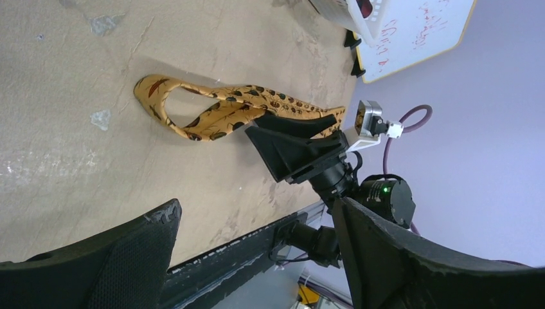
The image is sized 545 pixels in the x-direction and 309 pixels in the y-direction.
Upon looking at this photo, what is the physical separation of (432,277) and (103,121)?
0.241 meters

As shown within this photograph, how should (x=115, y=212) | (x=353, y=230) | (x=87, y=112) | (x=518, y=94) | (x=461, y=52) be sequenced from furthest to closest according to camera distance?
(x=461, y=52) → (x=518, y=94) → (x=115, y=212) → (x=87, y=112) → (x=353, y=230)

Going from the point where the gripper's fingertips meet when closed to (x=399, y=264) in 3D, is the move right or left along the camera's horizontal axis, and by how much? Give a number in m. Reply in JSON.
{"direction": "right", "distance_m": 0.044}

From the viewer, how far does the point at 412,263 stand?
0.073m

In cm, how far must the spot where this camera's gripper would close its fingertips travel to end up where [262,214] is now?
41.4

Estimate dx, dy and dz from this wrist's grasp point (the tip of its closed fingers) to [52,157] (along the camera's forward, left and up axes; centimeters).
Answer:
(4.7, 15.3, 2.5)

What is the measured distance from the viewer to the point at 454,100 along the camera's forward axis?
79.1 centimetres

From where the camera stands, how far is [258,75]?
391mm

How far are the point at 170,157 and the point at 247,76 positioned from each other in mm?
151

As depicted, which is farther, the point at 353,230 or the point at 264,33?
the point at 264,33

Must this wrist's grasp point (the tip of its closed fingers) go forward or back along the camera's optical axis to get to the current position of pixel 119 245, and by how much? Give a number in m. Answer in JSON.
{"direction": "back", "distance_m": 0.060}

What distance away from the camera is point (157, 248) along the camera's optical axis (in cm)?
11.6

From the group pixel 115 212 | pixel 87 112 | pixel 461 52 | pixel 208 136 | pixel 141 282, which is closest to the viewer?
pixel 141 282

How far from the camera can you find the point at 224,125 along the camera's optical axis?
31.2cm

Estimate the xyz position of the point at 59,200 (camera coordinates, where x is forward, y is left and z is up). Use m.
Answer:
(0.208, 0.166, -0.033)

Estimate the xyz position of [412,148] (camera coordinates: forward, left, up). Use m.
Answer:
(0.844, -0.416, 0.027)

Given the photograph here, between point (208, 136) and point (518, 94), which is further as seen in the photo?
point (518, 94)

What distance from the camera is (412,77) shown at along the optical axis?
842 mm

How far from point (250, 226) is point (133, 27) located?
1.285 ft

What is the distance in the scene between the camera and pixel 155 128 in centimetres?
26.5

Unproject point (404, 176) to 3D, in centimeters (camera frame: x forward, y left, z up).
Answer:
(85.4, -39.7, -6.0)

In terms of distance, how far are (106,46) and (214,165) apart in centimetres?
19.1

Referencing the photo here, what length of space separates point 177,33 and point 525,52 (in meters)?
0.892

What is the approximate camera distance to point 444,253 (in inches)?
3.00

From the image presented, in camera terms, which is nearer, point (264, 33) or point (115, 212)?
point (115, 212)

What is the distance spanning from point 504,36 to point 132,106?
3.078 ft

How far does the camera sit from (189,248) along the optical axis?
0.375 metres
